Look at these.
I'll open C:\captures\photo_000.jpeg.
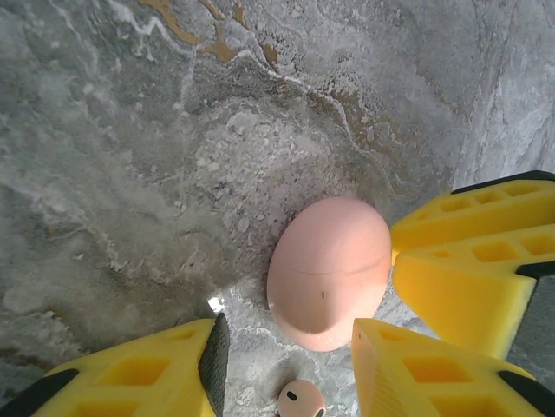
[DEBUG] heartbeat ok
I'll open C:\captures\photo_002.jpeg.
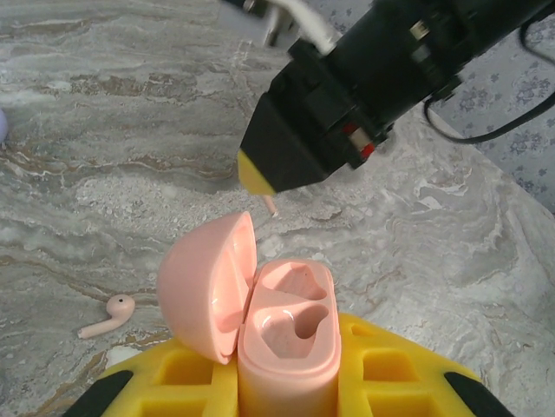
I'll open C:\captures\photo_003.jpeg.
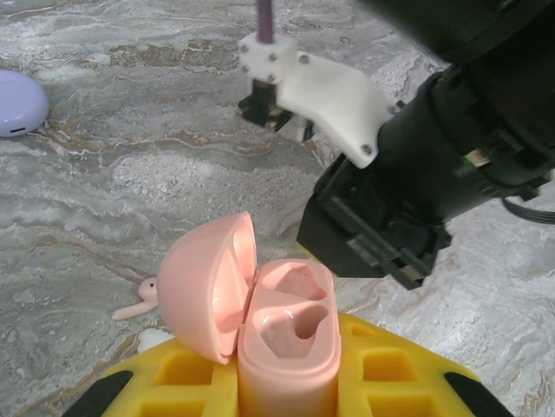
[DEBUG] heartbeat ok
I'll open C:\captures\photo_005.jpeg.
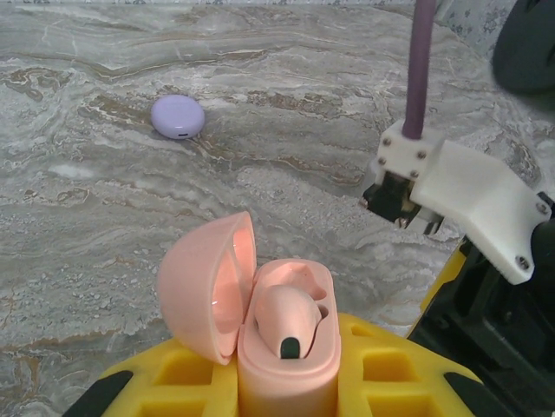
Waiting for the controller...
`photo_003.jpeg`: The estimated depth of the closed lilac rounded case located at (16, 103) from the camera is 22.2 cm.
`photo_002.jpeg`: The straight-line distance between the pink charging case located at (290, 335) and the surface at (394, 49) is 15.1 cm.
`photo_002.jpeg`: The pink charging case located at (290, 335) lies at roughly 7.3 cm from the camera.
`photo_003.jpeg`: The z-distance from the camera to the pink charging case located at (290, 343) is 7.1 cm.
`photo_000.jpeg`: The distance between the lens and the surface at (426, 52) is 14.8 cm.
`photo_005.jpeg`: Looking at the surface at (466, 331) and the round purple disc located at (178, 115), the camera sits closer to the surface at (466, 331).
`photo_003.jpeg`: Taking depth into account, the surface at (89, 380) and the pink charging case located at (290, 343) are 16.3 cm apart.
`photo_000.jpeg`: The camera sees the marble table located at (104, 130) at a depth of 6.7 cm.
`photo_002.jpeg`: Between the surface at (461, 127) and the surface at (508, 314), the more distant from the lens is the surface at (461, 127).
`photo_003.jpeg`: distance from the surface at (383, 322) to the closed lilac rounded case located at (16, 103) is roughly 29.2 cm
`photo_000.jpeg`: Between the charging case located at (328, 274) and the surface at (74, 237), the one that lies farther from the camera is the charging case located at (328, 274).
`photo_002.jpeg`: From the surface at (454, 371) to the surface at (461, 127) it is 67.6 cm.
